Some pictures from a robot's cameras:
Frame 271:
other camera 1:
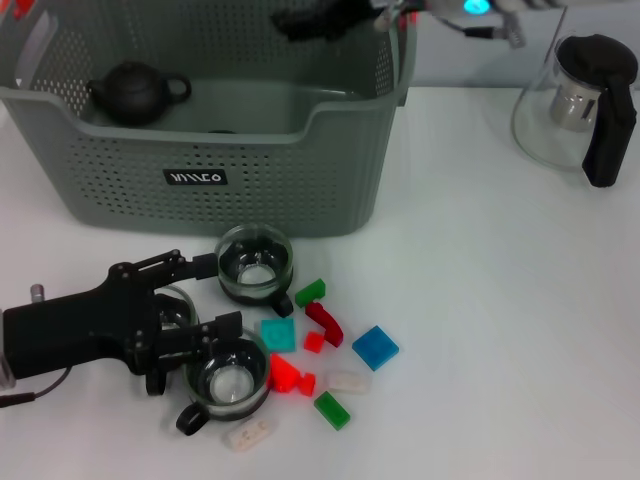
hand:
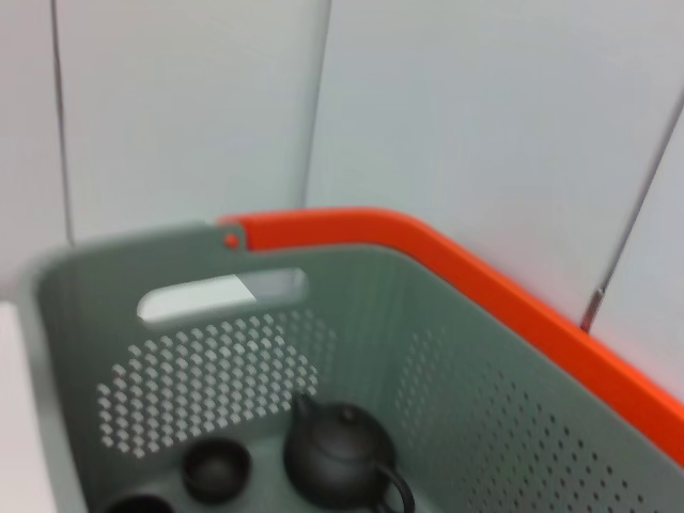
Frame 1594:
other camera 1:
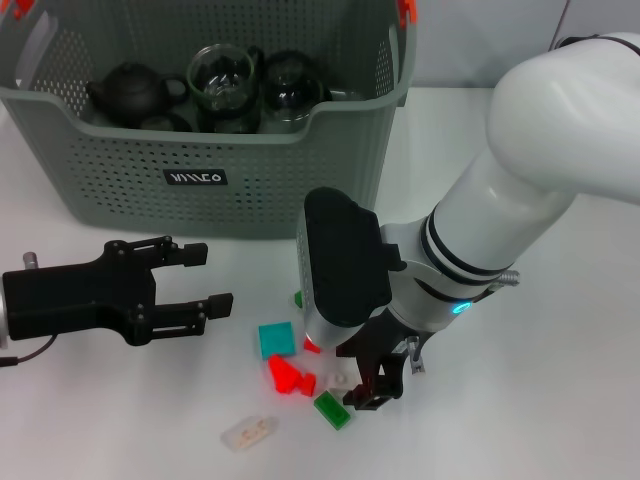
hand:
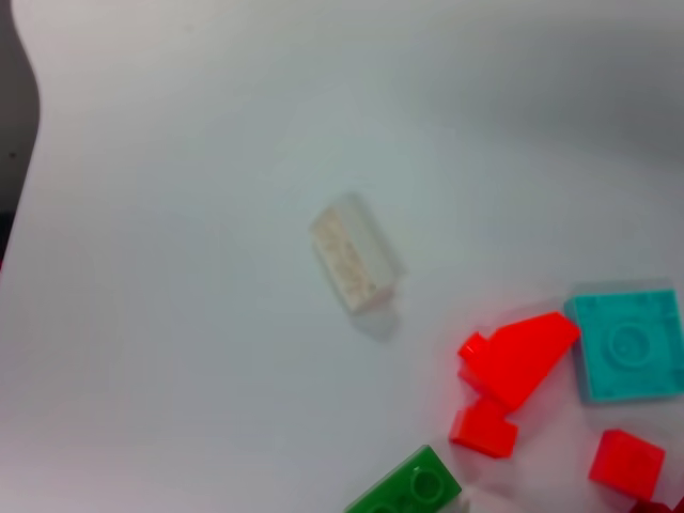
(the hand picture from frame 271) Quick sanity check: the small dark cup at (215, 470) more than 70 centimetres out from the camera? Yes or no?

no

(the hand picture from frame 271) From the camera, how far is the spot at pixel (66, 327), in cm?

34.6

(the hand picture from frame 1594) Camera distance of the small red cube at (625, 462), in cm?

18.6

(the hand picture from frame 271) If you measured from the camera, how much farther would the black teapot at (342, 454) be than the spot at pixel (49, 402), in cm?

15.8

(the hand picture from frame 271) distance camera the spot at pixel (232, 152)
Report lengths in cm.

65.3

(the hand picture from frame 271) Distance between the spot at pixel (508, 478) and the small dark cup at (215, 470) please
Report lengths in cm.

19.7

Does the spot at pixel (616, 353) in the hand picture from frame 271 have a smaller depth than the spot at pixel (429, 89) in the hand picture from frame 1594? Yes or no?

no

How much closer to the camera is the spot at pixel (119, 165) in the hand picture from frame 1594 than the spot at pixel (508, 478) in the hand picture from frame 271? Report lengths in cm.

19.2

